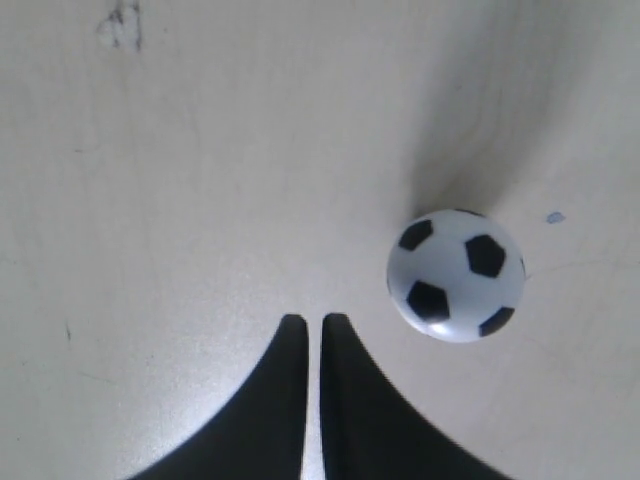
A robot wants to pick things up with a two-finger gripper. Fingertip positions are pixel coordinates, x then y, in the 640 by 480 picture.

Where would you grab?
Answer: [[347, 269], [550, 215]]

